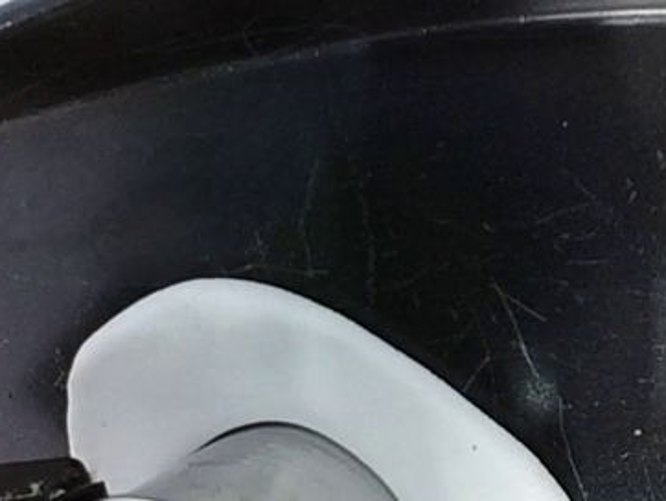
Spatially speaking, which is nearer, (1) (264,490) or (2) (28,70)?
(1) (264,490)

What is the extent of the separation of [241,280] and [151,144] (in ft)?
0.10

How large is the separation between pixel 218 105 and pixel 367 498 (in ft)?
0.24

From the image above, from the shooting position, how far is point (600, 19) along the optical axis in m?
0.09

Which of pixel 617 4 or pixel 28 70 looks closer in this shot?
pixel 617 4

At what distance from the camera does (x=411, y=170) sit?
4.01 inches

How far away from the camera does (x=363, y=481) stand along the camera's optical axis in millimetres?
99

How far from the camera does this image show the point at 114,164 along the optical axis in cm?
12.0

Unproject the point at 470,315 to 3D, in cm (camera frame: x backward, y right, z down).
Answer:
(-9.9, 2.2, 1.0)

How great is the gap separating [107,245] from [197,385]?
3.4 centimetres

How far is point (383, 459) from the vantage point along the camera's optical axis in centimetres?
10.1

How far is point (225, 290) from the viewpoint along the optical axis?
10.9 centimetres

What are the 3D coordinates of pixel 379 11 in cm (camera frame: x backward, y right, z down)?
(-10.1, 0.7, -4.0)

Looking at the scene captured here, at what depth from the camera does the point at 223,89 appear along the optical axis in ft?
0.37

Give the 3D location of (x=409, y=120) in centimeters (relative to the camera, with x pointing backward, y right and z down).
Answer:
(-10.2, 1.2, -2.1)

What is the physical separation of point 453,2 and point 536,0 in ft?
0.04

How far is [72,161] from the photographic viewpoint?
12.4 centimetres

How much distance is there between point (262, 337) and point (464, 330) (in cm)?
3.4

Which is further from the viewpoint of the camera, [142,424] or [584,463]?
[142,424]

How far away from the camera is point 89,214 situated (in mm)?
122
